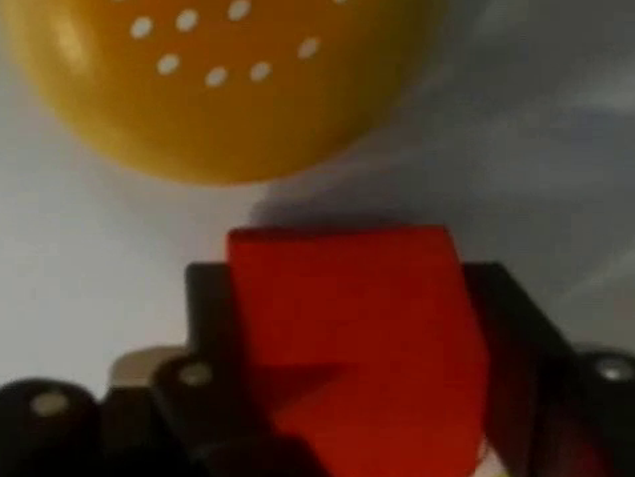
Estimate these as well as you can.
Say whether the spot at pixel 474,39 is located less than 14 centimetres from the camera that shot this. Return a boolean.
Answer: false
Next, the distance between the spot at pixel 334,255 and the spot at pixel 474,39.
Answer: 4.5 centimetres
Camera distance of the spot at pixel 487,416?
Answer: 15.7 centimetres
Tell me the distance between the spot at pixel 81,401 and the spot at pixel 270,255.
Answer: 5.7 centimetres
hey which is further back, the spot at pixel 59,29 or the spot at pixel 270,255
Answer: the spot at pixel 270,255
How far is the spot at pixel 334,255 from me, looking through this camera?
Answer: 16.9 centimetres
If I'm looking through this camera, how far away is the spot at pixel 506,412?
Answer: 15.0 centimetres
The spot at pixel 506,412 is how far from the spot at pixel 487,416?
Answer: 0.7 centimetres
